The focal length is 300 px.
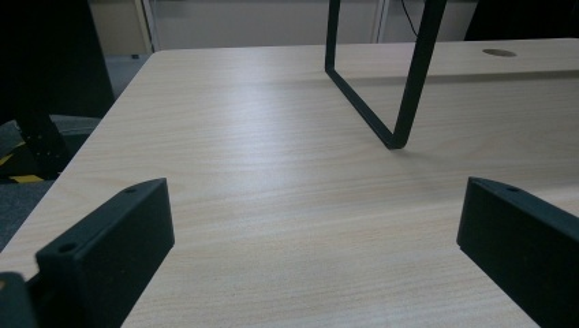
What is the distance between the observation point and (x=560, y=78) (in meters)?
0.414

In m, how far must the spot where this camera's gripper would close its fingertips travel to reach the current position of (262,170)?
0.119

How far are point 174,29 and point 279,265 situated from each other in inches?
62.89

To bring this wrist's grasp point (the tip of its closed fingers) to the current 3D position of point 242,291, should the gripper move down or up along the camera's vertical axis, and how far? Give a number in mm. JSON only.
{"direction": "down", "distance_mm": 56}

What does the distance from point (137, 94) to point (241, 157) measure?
0.185 meters

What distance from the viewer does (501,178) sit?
225mm

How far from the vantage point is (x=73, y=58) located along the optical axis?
109.7cm

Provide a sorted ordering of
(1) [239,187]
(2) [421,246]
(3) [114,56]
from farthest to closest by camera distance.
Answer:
(3) [114,56]
(1) [239,187]
(2) [421,246]

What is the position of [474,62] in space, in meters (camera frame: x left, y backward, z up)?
(-0.298, -0.472, 0.164)

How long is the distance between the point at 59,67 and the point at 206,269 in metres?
1.330

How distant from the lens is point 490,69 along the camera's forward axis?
0.443 metres

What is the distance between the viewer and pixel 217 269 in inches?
6.19

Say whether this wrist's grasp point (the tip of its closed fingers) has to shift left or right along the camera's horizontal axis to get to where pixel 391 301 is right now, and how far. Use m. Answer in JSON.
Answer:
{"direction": "right", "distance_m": 0.040}

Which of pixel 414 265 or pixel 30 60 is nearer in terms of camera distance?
pixel 414 265

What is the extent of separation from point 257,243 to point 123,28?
162.1 centimetres

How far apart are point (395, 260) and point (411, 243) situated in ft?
0.057

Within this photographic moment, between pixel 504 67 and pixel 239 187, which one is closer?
pixel 239 187

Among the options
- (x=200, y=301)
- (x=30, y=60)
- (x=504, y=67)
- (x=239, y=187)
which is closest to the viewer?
(x=200, y=301)

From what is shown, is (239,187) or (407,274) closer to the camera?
(407,274)

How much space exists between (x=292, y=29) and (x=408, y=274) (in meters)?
1.572

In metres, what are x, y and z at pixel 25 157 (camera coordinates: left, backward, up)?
(1.146, -1.282, 0.031)

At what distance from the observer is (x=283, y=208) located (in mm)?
196

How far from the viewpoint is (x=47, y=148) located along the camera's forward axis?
1226 mm

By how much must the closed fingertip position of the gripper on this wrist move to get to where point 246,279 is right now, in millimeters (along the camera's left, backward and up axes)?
(31, -39, -52)

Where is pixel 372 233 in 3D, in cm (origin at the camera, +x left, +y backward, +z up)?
(-5.0, -18.0, -4.1)

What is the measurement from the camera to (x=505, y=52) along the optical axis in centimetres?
52.1

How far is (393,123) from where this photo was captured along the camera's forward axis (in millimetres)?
293
